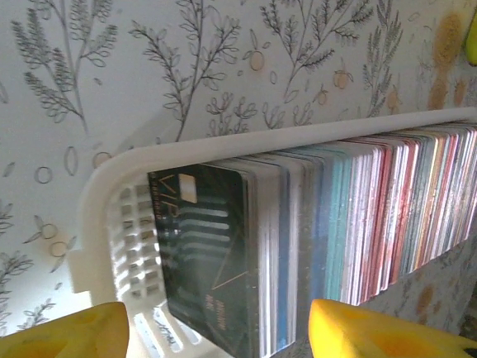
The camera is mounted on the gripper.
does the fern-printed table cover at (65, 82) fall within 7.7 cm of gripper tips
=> no
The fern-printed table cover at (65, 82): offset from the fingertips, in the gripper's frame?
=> 5.6 cm to the left, 5.9 cm up, 5.4 cm forward
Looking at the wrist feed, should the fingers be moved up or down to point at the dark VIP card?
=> up
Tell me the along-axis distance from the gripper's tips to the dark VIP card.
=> around 3.8 cm
